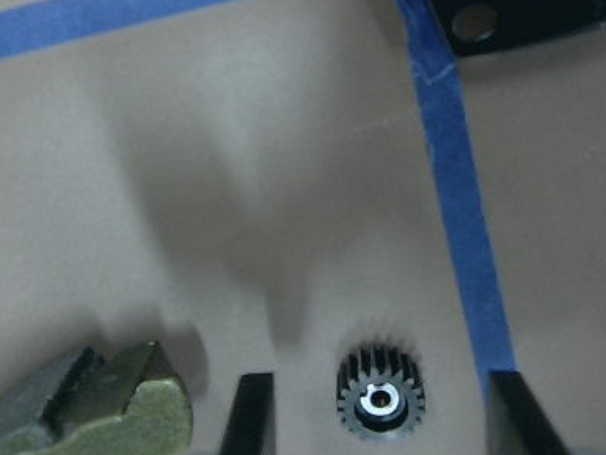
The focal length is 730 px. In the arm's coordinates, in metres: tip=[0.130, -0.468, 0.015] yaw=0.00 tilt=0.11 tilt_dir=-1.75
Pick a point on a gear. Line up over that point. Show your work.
Gear: pixel (379, 388)
Where the gripper would land: (375, 373)
Gap right in the picture ≈ 0.001 m
Gap up in the picture ≈ -0.003 m
Picture right, in the arm's axes = (cos(yaw), sin(yaw)) = (cos(0.00), sin(0.00)) = (1.000, 0.000)
Picture up, in the arm's axes = (-sin(yaw), cos(yaw)) = (0.000, 1.000)
Move = gap right × picture right + gap up × picture up = 0.001 × (1.000, 0.000) + (-0.003) × (0.000, 1.000) = (0.001, -0.003) m
Target = tip + move = (0.130, -0.468) + (0.001, -0.003) = (0.131, -0.471) m
Distance to move = √(0.001² + (-0.003)²) = 0.003 m
Already lined up (within 0.02 m)? 0.003 < 0.02, so yes
